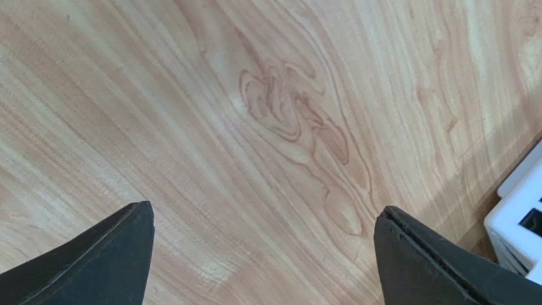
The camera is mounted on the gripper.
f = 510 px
What's the z-distance of the spot at pixel (169, 25) from the camera (m)? Just the number. 0.179
Please report how much more distance separates the camera from the spot at pixel (396, 68) than from the spot at pixel (61, 295). Answer in m. Just the number. 0.166
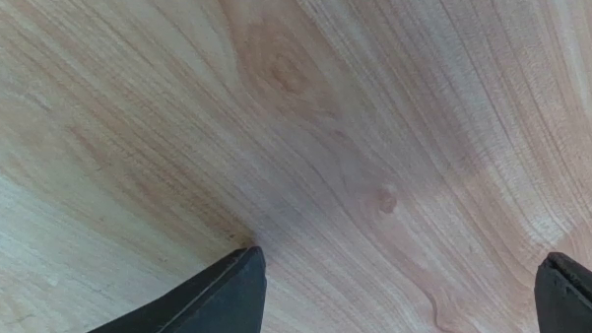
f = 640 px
What's the z-distance of the spot at pixel (449, 8) from the camera (m)? Just the number. 0.138
Please report how much more distance separates the camera from the spot at pixel (502, 265) than from the spot at pixel (34, 283). Answer in m. Just the number. 0.056
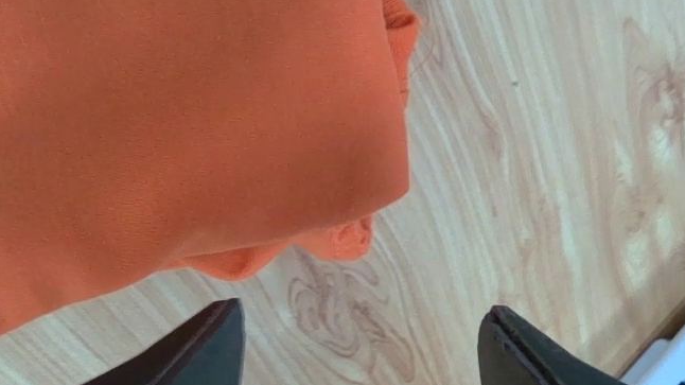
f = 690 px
What's the z-distance of the spot at pixel (484, 219) from the camera (m)? Just the number. 0.274
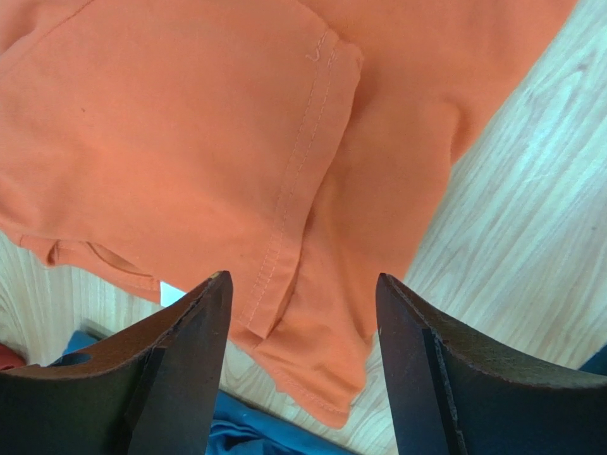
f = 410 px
What's the z-distance of the spot at pixel (270, 434) from the camera (m)? Just the number. 0.286
